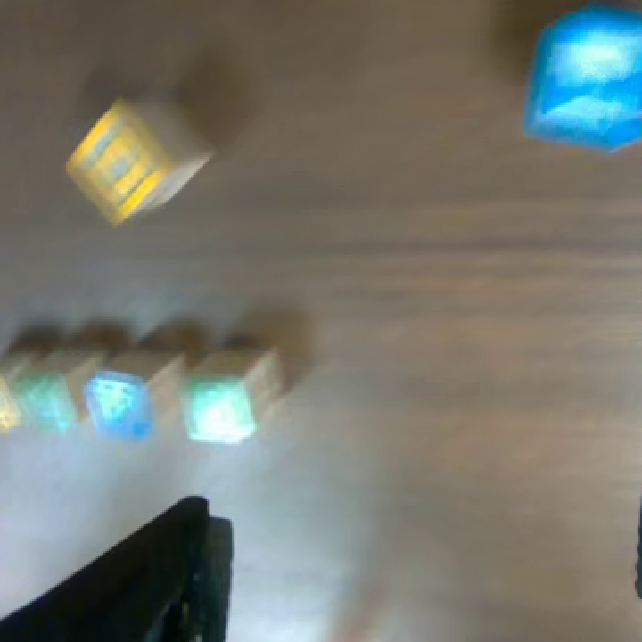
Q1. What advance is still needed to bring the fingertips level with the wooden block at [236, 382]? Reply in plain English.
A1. The approach depth from the fingertips to the wooden block at [236, 382] is about 0.153 meters.

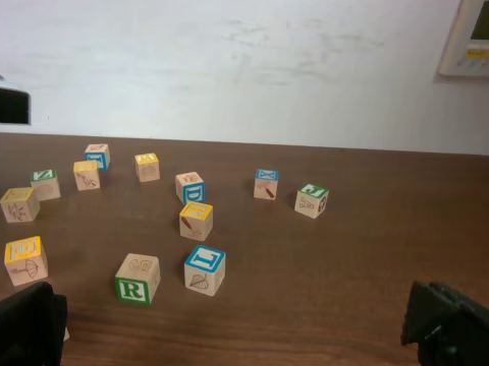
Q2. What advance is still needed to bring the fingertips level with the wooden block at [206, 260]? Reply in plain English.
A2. The approach depth from the fingertips to the wooden block at [206, 260] is about 0.175 meters.

